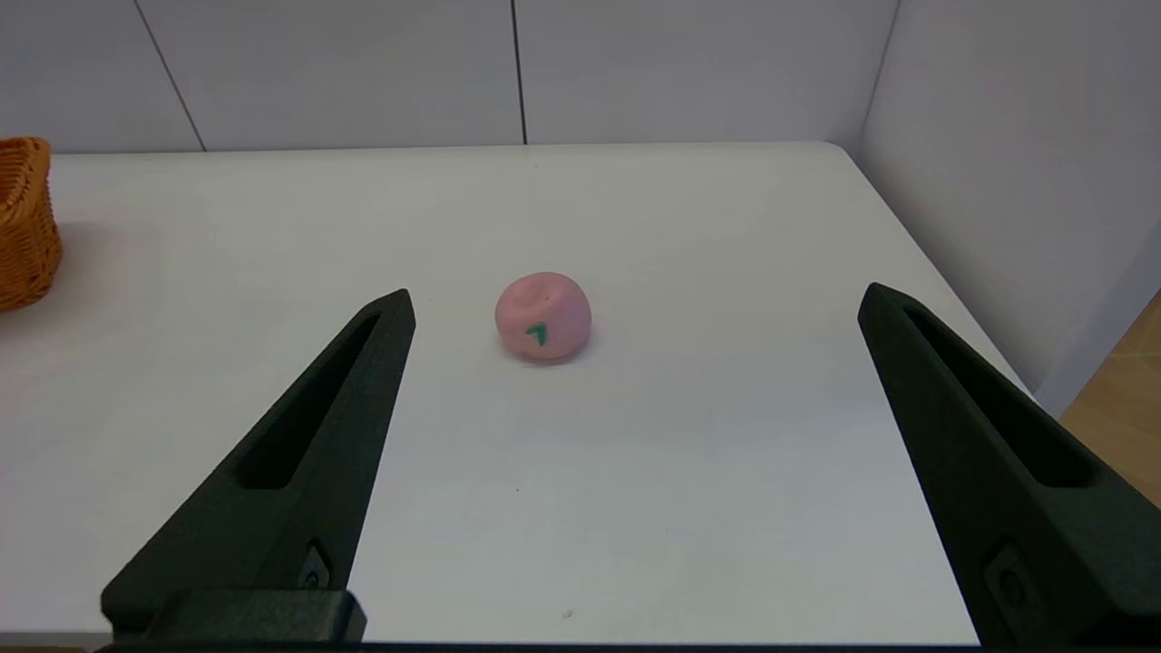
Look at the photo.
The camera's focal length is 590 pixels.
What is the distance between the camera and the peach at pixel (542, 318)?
350 mm
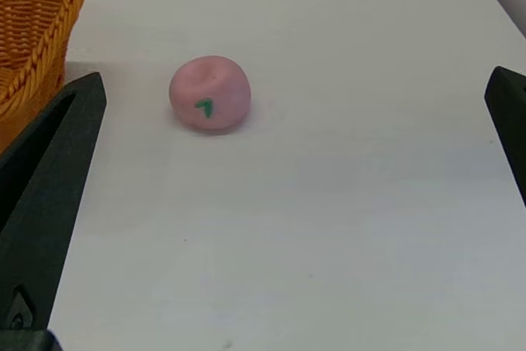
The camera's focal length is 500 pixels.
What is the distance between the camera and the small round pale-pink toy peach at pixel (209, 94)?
351 mm
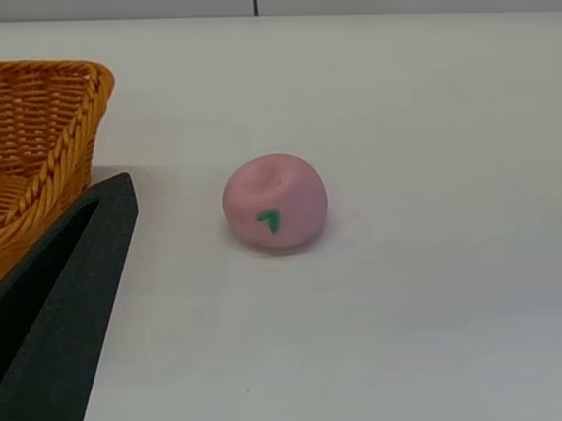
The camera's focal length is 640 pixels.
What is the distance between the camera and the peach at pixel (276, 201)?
350 mm
